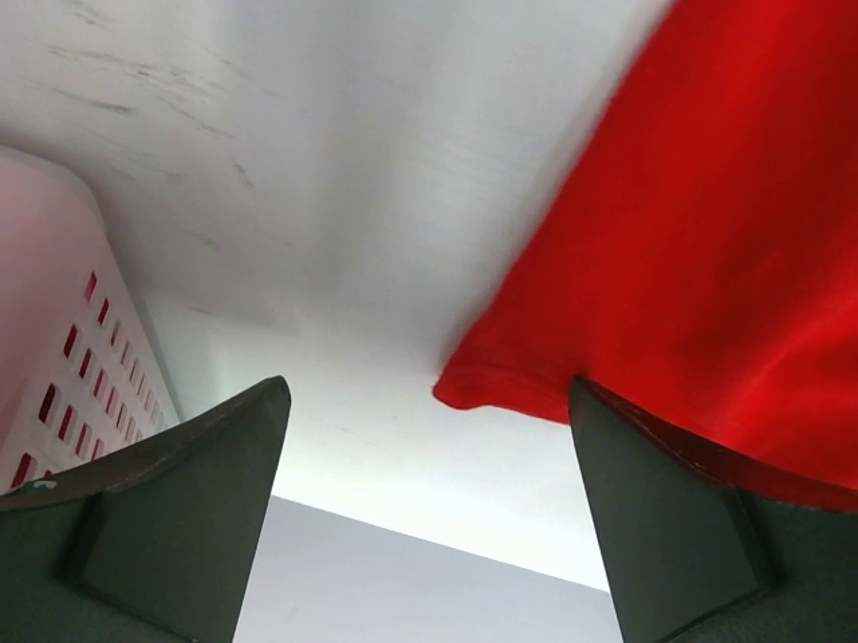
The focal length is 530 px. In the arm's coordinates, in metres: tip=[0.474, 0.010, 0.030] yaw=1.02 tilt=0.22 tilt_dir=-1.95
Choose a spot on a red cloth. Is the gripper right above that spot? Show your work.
Red cloth: at (687, 275)
Spot straight below the gripper: (437, 347)
Error right in the picture ≈ 0.056 m
Error up in the picture ≈ 0.045 m
Picture right, in the arm's axes = (cos(yaw), sin(yaw)) = (cos(1.02), sin(1.02)) = (0.523, 0.852)
Picture up, in the arm's axes = (-sin(yaw), cos(yaw)) = (-0.852, 0.523)
Move = error right × picture right + error up × picture up = 0.056 × (0.523, 0.852) + 0.045 × (-0.852, 0.523) = (-0.009, 0.071) m
Goal = tip + move = (0.474, 0.010) + (-0.009, 0.071) = (0.465, 0.081) m
Distance to move = √((-0.009)² + 0.071²) = 0.072 m
Lined up (within 0.02 m)? 0.072 ≥ 0.02, so no
